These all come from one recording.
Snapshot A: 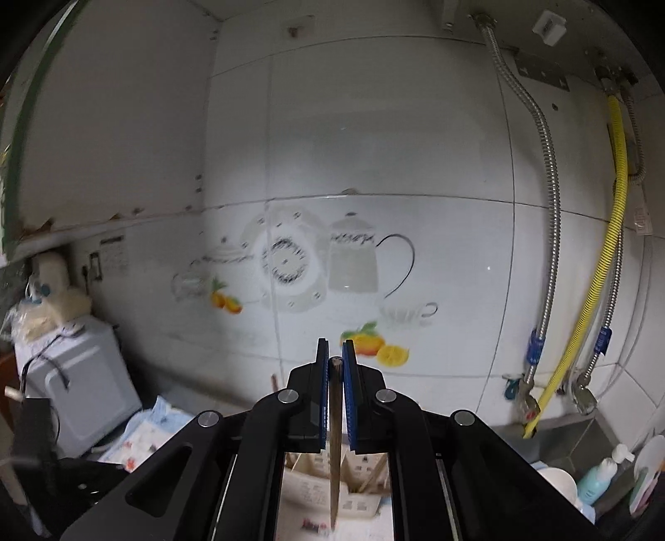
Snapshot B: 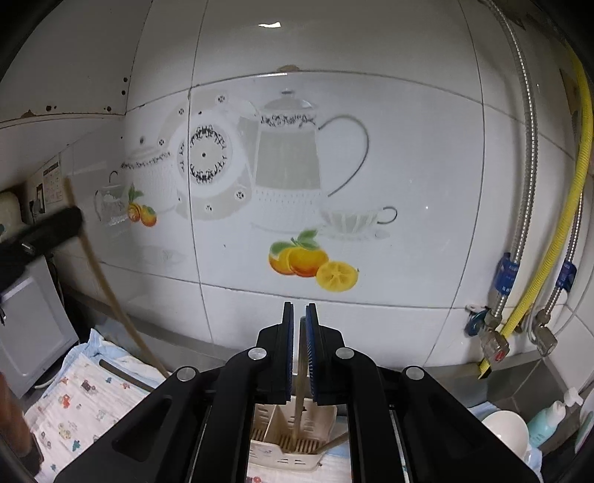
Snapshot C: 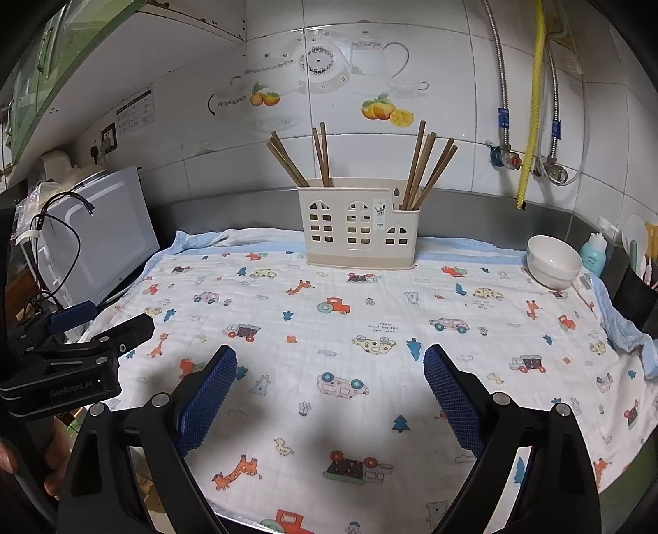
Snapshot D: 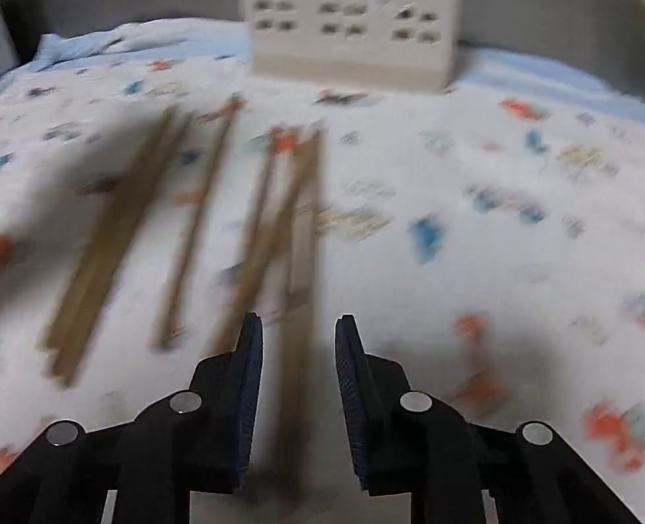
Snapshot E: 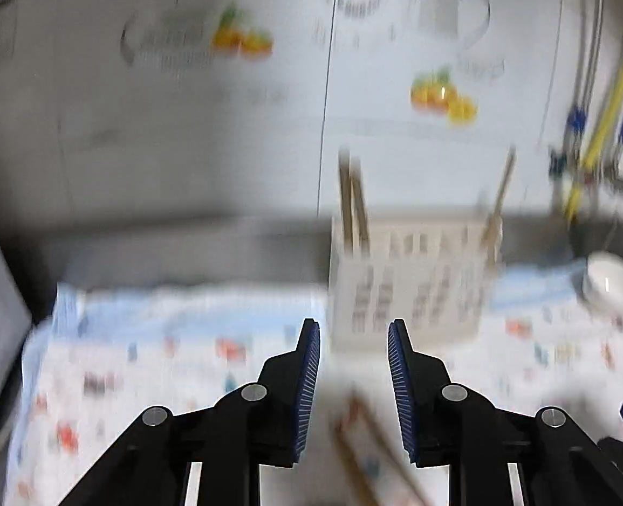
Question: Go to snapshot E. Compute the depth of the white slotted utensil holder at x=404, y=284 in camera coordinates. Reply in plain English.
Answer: Estimated at 30.7 cm.

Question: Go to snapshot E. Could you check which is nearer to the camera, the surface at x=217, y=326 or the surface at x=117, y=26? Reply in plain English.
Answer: the surface at x=117, y=26

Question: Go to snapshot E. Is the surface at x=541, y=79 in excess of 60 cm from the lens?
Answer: No.

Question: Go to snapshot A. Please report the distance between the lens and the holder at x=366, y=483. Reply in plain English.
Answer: That's 26.7 cm.

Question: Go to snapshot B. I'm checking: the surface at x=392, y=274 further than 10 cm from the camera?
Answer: Yes.

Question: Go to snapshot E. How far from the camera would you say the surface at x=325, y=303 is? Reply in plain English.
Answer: Roughly 42.7 cm from the viewpoint.

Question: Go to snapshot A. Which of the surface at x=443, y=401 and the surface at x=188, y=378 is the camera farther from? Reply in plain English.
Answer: The surface at x=188, y=378 is farther.

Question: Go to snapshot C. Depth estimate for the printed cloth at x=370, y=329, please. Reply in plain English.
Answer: Looks like 31.7 cm.

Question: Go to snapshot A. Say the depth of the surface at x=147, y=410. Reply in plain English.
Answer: That's 48.2 cm.

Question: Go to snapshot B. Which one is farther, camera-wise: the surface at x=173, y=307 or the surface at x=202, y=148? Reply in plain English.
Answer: It would be the surface at x=173, y=307.

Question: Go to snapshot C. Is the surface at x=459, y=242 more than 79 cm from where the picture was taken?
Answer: No.

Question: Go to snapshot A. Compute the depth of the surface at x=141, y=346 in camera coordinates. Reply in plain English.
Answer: It's about 52.7 cm away.

